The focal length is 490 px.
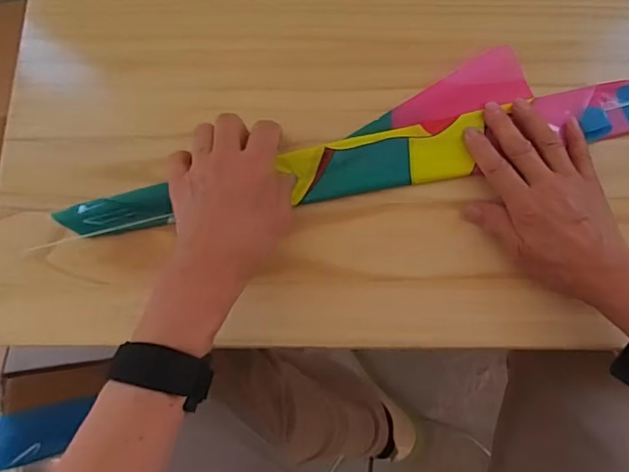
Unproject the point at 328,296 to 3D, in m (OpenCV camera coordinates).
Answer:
(0.014, 0.053, 0.446)

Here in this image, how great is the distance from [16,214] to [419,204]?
1.177 feet

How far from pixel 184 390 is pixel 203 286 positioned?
64 mm

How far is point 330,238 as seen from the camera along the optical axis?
1.455 ft

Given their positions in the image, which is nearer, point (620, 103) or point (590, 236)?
point (590, 236)

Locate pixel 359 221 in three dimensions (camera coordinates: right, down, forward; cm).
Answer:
(4.2, -1.3, 44.3)

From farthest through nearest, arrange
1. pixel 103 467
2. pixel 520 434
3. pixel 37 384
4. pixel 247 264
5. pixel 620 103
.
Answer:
pixel 37 384, pixel 520 434, pixel 620 103, pixel 247 264, pixel 103 467

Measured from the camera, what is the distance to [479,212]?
0.402 meters

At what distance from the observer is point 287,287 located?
43.6cm

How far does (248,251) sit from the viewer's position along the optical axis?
1.151 feet

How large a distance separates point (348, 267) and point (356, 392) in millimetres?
328

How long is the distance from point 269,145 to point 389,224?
0.130 meters

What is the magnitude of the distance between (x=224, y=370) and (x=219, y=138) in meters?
0.226

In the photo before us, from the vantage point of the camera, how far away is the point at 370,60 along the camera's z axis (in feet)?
1.740

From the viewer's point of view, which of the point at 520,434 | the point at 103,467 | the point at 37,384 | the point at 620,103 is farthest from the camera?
the point at 37,384

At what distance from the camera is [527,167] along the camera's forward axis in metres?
0.387

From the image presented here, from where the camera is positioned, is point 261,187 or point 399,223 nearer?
point 261,187

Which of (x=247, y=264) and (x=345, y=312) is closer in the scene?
(x=247, y=264)

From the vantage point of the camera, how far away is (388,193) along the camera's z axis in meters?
0.438

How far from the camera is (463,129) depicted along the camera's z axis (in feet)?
1.393

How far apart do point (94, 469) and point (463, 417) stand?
27.88 inches

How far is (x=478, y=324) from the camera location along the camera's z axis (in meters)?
0.432

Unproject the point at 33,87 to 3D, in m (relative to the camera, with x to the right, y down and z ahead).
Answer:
(-0.257, -0.139, 0.480)
